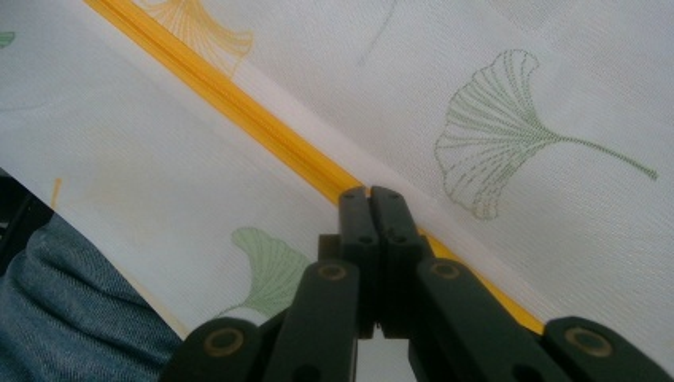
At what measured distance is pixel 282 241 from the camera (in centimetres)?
12.8

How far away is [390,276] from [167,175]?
0.340 feet

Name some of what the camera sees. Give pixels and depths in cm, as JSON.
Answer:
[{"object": "blue-jeaned leg", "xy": [72, 317], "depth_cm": 19.2}, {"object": "zipper", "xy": [239, 109], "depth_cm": 13.0}]

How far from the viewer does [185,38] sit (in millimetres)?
131

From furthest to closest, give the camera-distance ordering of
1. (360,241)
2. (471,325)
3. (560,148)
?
(560,148)
(360,241)
(471,325)

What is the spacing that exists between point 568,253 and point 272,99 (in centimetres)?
11.4

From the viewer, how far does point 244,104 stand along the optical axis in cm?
12.9

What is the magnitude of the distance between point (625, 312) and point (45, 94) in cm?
22.5

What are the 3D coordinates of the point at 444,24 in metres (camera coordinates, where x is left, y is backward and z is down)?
(-0.036, -0.113, -0.055)

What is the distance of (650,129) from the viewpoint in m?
0.10

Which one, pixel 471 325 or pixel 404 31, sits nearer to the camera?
pixel 471 325

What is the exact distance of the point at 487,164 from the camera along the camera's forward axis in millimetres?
115

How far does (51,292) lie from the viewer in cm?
19.8

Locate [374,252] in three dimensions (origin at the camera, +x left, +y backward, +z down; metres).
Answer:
(-0.008, -0.074, 0.013)

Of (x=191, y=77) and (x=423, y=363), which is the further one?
(x=191, y=77)

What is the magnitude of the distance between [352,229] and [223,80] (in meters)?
0.09

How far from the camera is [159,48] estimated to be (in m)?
0.13

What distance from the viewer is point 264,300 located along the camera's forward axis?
0.13 m
